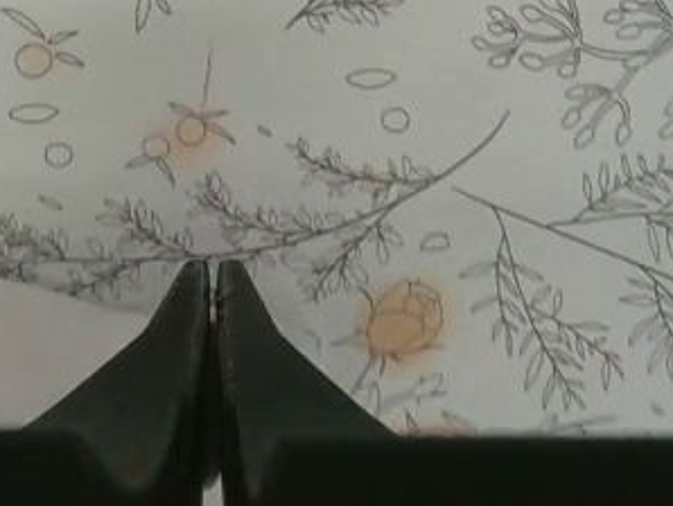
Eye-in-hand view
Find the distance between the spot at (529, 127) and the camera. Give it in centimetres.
Approx. 21.3 centimetres

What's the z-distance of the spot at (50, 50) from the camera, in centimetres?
Approx. 19.6 centimetres

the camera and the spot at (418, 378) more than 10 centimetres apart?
Yes

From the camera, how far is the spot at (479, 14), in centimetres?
Approx. 20.8 centimetres

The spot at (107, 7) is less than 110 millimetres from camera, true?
No

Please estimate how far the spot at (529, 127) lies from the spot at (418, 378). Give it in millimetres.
Approx. 65 millimetres

